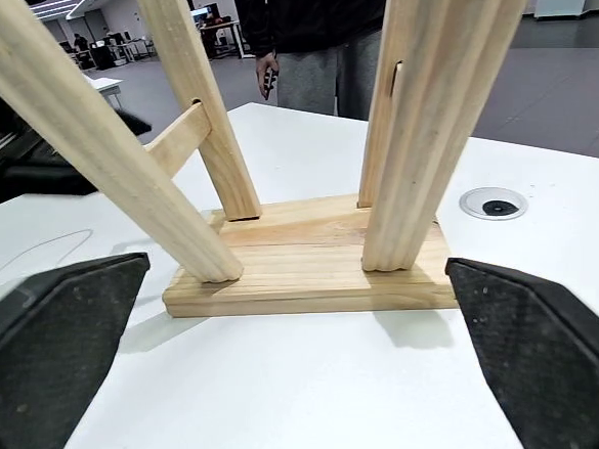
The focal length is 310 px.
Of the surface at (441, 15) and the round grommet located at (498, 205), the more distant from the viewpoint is the round grommet located at (498, 205).
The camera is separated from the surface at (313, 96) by 96.9cm.
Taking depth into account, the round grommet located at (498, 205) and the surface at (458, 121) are 20.0cm apart.
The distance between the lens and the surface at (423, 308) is 22.6cm.
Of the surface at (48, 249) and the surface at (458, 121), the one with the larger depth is the surface at (48, 249).
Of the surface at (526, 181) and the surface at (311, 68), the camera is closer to the surface at (526, 181).
